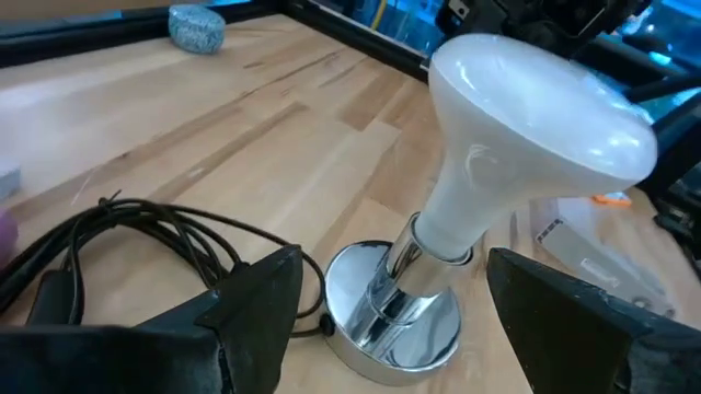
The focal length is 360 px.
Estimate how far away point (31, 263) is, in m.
0.16
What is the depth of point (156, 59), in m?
0.37
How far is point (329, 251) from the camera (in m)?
0.25
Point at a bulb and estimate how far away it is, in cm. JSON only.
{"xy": [551, 138], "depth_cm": 11.1}
